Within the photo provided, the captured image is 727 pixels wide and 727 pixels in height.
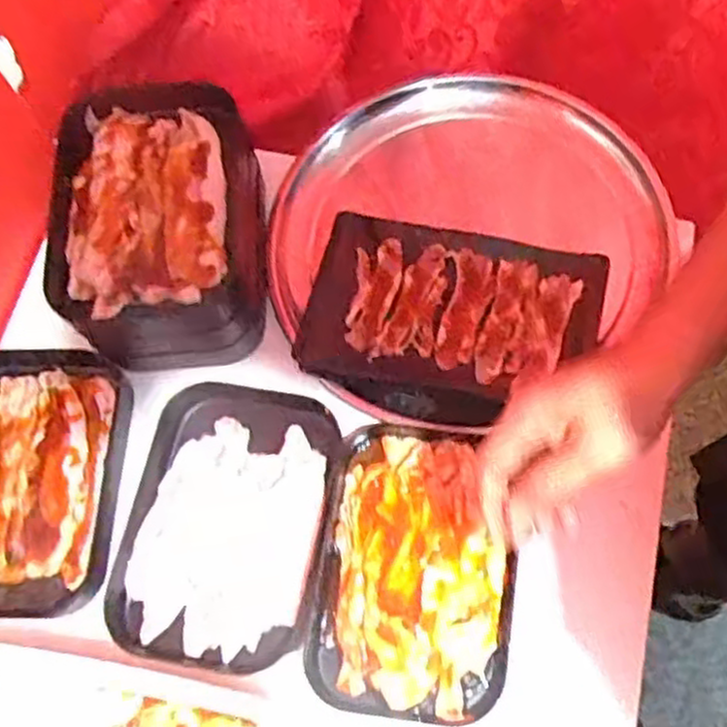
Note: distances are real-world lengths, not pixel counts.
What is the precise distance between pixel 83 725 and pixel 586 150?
2.218 feet

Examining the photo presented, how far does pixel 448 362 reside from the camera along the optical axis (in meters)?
0.63

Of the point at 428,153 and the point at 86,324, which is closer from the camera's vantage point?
the point at 86,324

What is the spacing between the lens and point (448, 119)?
769 mm

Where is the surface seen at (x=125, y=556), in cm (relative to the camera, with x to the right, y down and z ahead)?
(-19.5, 16.0, 64.8)

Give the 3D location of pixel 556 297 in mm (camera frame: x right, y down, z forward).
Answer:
(166, -56, 649)

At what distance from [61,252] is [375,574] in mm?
370

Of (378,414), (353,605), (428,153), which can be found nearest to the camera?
(353,605)

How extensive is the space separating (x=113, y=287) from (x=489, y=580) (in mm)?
384

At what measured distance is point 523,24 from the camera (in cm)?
83.5

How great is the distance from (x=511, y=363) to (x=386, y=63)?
1.396 ft

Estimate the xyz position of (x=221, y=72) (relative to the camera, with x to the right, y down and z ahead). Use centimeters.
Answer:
(-15.6, -32.5, 89.2)

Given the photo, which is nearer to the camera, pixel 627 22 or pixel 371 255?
pixel 371 255

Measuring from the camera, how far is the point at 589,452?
43.8 cm

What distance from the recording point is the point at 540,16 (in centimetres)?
82.8

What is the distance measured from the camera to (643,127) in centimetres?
96.3

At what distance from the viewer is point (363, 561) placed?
60.2cm

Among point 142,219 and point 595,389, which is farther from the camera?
point 142,219

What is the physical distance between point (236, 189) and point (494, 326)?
26.1 cm

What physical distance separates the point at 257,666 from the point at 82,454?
237 millimetres

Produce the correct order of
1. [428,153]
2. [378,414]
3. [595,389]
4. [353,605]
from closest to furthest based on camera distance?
[595,389], [353,605], [378,414], [428,153]

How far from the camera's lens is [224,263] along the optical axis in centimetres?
65.7

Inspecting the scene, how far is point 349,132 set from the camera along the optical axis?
2.489 ft
